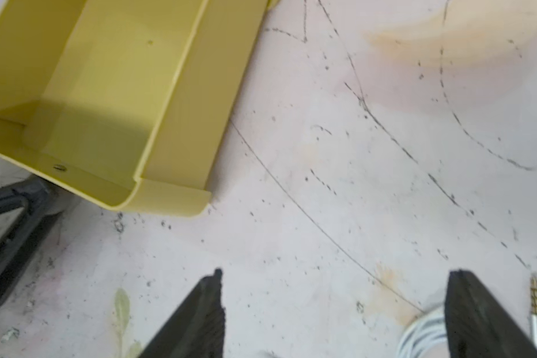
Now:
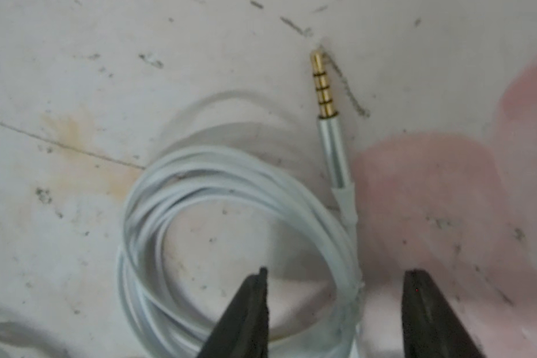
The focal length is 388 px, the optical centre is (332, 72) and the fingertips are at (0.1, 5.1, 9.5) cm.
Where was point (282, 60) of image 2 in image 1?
[512, 276]
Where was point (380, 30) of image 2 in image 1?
out of view
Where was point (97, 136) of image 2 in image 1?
[401, 284]
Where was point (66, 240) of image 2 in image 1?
[361, 339]
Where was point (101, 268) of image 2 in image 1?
out of view
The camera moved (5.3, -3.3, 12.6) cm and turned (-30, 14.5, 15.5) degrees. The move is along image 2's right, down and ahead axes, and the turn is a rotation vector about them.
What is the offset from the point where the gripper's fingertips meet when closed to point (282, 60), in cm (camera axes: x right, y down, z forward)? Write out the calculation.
In image 1: (512, 276)
Lens distortion: small
With the camera's turn undone = (512, 276) rotated by (30, -14.5, -15.5) degrees = (406, 18)
Shift in x = 406 − 282 = 124 px
Pixels from centre = 406 − 332 = 74 px
Depth = (focal length × move right − pixels from centre × move ahead) / shift = (388 × 5.3 − 74 × 12.6) / 124 = (2056.4 − 932.4) / 124 = 1124 / 124 = 9.1 cm
Right of the camera = (x − centre x) × depth / focal length = (282 − 332) × 9.1 / 388 = -1.2 cm
Down from the camera = (y − centre y) × depth / focal length = (60 − 72) × 9.1 / 388 = -0.3 cm
Offset = (right, down, depth) − fingertips = (-1.2, -0.3, 9.1) − (0.1, 5.1, 9.5) = (-1.3, -5.4, -0.4) cm
Between the fingers? no
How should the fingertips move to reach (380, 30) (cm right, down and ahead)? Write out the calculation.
In image 1: out of view, so can't triangulate
Depth by eye ≈ 8.7 cm
Right of the camera = (x − centre x) × depth / focal length = (380 − 332) × 8.7 / 388 = 1.1 cm
Down from the camera = (y − centre y) × depth / focal length = (30 − 72) × 8.7 / 388 = -0.9 cm
Offset = (right, down, depth) − fingertips = (1.1, -0.9, 8.7) − (0.1, 5.1, 9.5) = (1.0, -6.0, -0.8) cm
Between the fingers? no
